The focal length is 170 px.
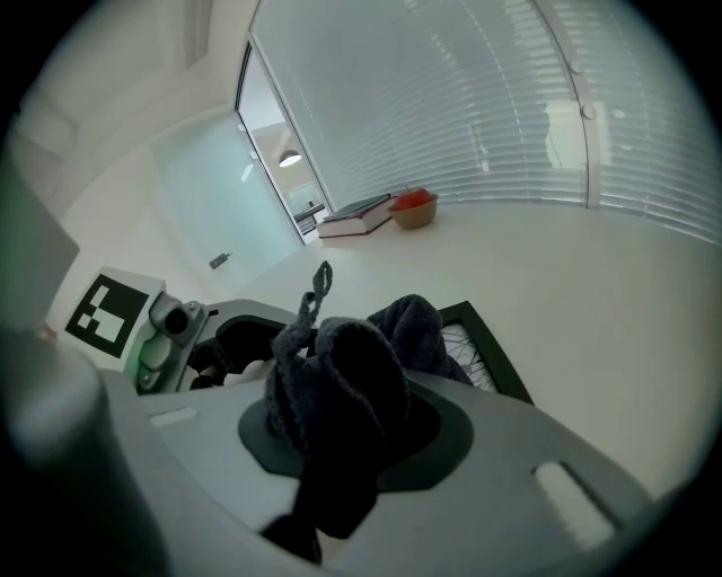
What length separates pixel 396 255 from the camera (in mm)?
290

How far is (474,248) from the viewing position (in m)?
0.22

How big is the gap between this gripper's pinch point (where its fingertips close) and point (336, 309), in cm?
12.0

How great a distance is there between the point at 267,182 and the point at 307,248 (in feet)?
4.76

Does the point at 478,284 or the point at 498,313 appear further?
the point at 478,284

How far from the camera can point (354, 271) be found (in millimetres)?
296

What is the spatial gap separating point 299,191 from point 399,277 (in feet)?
8.27

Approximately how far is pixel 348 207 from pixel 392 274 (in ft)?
1.38

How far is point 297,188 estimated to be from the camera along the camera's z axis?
7.046 feet

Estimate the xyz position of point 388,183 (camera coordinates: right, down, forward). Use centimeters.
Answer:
(10.3, -38.5, 59.2)

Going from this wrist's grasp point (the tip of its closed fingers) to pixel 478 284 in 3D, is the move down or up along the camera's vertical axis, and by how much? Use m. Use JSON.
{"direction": "up", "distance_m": 0.052}

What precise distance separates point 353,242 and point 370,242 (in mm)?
65

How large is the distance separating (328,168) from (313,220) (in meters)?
1.37

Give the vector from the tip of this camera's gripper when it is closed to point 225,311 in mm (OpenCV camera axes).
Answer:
(-121, -27, 26)

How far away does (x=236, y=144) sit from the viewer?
3.750 ft

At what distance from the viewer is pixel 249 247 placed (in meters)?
1.44

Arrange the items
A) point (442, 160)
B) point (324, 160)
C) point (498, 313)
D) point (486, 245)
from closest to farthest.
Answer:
point (498, 313), point (486, 245), point (442, 160), point (324, 160)

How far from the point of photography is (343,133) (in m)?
0.57

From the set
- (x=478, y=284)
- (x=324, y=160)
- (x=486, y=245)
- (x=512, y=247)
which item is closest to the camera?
(x=478, y=284)

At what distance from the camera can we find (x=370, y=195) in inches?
27.59

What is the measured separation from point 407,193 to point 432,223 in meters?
0.09

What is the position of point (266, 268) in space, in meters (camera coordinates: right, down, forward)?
(-0.954, -0.149, 1.578)

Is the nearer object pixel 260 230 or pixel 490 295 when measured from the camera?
pixel 490 295

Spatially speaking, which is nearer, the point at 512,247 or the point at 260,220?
the point at 512,247

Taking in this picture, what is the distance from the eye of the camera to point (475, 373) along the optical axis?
3.70 inches

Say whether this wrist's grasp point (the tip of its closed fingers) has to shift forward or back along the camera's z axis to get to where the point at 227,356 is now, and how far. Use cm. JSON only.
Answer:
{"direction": "forward", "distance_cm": 3.1}

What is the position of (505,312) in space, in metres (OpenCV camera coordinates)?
(0.128, 0.026, 0.124)
